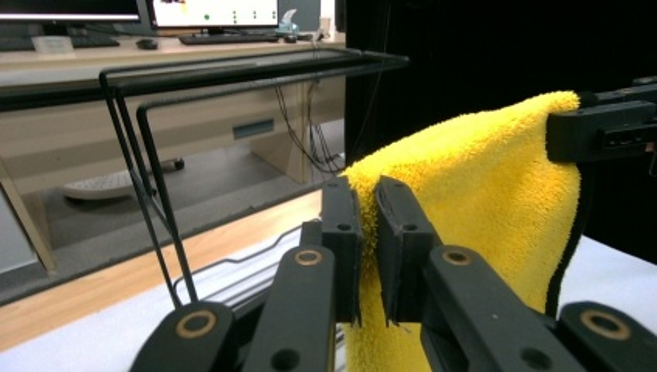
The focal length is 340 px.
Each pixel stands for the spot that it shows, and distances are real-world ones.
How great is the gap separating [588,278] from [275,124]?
1.41m

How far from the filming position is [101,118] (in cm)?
118.6

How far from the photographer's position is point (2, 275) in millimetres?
1148

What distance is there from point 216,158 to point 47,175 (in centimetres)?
103.5

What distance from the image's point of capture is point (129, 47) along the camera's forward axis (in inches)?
50.59

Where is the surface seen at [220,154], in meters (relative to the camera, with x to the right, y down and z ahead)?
(-0.711, -0.211, 2.207)

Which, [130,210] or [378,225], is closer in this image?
[378,225]

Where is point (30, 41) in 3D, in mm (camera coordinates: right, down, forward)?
(-1035, -503, 1158)

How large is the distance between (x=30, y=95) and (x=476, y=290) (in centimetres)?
104.3

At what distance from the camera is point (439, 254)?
7.2 centimetres

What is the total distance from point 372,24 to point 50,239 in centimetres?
162.5

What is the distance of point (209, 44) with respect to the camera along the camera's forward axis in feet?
4.72

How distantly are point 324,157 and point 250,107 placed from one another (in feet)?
1.97

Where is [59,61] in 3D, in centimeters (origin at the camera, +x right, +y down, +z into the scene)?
(-83.5, -38.8, 103.3)

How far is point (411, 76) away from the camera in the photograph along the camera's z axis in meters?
1.52

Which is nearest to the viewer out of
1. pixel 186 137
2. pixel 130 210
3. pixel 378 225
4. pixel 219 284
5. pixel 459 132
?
pixel 378 225

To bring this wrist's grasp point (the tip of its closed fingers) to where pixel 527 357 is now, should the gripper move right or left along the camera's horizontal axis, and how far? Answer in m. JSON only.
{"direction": "right", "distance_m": 0.018}

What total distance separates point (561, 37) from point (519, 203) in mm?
1176

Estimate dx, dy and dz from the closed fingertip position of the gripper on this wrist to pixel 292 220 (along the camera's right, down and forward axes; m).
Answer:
(-0.071, 0.050, 0.443)

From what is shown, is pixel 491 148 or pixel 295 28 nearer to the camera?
pixel 491 148

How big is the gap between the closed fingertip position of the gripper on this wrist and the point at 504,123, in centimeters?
8.0

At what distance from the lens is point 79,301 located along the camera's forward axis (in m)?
0.40

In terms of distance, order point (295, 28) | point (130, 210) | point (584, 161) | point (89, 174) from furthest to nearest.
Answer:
point (295, 28) → point (130, 210) → point (89, 174) → point (584, 161)

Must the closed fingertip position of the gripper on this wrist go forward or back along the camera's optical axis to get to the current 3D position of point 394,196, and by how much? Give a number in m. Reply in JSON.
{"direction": "back", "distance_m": 0.020}

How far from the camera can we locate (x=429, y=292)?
2.86 inches

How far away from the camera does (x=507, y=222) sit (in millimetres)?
162
